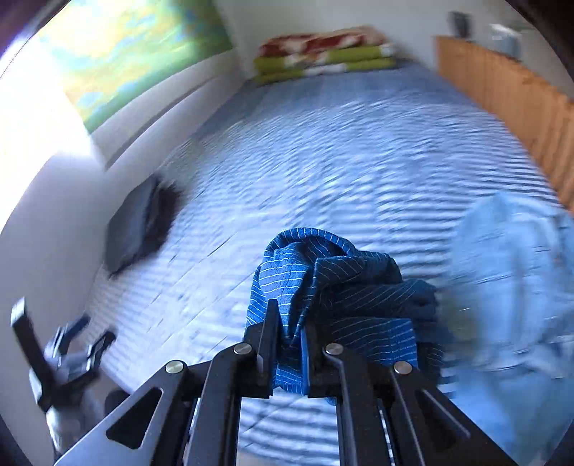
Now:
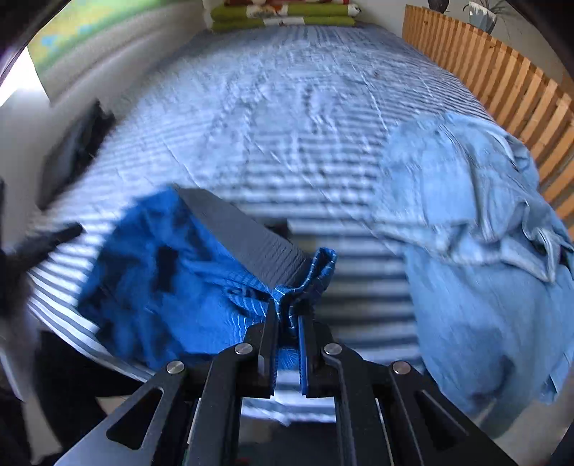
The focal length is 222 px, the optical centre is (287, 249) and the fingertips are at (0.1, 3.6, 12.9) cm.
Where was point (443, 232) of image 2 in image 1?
[487, 349]
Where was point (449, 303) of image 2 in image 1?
[478, 405]
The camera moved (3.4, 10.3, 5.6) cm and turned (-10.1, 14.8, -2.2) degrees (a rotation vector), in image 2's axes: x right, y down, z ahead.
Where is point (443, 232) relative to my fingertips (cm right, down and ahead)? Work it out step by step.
Same point in image 1: (487, 349)
Lens distortion: too large to triangulate
Depth by eye ≈ 16.7 cm
Right of the camera ≈ 14.4 cm
Down from the camera ≈ -1.5 cm
From the fingertips = (right, down, depth) - fingertips = (14.4, -1.5, 16.7) - (0.1, 3.6, 12.9) = (14.3, -5.1, 3.8) cm
Would the fingertips close on that exact spot? no
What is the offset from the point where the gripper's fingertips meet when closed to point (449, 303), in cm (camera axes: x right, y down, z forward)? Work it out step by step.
Same point in image 1: (478, 405)
Lens distortion: too large to triangulate
Depth by eye ≈ 14.1 cm
Right of the camera ≈ 13.2 cm
Down from the camera ≈ 4.5 cm
From the fingertips = (right, down, depth) - fingertips = (13.2, 4.5, 14.1) - (0.1, 3.6, 12.9) = (13.1, 0.9, 1.2) cm
Would the fingertips close on that exact spot? no
